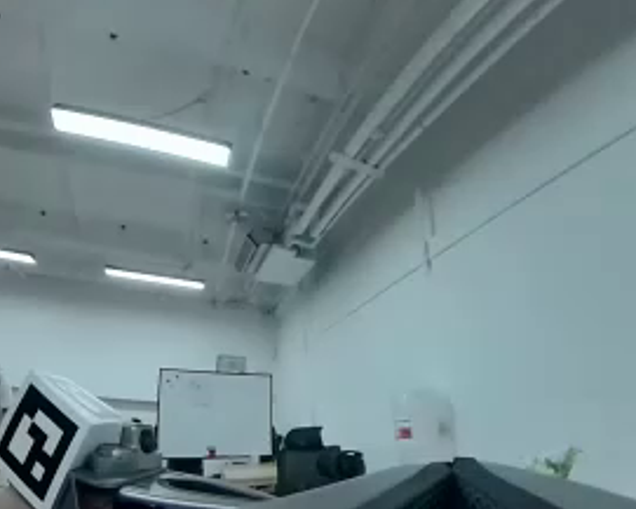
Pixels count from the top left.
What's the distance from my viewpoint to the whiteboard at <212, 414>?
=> 141.9 inches
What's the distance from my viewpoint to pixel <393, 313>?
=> 97.7 inches
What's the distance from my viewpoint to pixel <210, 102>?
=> 122.9 inches
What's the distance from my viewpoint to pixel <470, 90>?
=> 82.8 inches
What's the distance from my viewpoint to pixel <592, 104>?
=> 46.5 inches
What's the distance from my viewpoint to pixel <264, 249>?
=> 148.9 inches
